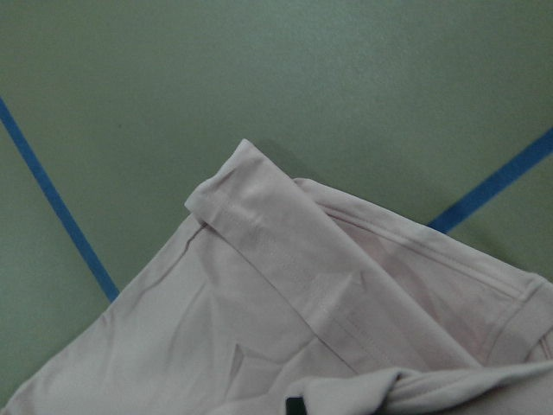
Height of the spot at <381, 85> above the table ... 0 mm
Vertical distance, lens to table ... 234 mm
